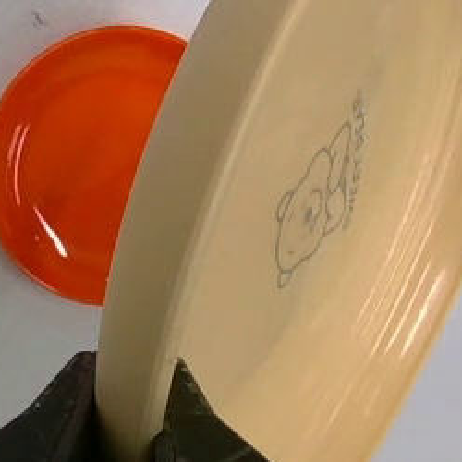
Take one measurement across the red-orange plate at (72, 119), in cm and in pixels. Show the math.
Actual span ≈ 13.3 cm
Edge pixels: (26, 273), (105, 28)
Apparent span = √((105 - 26)² + (273 - 28)²) = 257 px
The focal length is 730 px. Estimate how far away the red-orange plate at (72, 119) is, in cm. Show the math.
Depth = focal length × actual span / apparent span = 730 × 13.3 / 257 = 37.8 cm
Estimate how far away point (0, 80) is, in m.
0.368
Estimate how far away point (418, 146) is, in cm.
21.9
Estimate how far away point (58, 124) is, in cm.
38.0
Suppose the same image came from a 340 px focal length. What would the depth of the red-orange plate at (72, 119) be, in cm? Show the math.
Depth = focal length × actual span / apparent span = 340 × 13.3 / 257 = 17.6 cm
